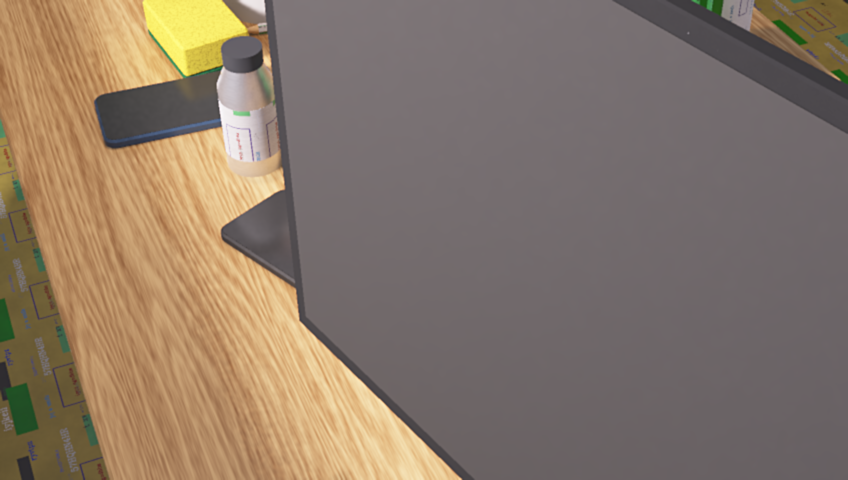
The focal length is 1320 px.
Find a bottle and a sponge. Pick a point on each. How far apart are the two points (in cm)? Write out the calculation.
Bottle: at (248, 109), depth ≈ 96.5 cm
Sponge: at (192, 32), depth ≈ 109.9 cm
Offset across the image ≈ 10.1 cm
Depth offset = 109.9 - 96.5 = 13.4 cm
Distance = √(offset across the image² + depth offset²) = √(10.1² + 13.4²) = 16.8 cm
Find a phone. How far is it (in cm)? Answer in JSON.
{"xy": [159, 110], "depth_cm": 106.0}
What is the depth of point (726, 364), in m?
0.452
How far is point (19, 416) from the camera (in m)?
1.895
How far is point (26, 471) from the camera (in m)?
1.819
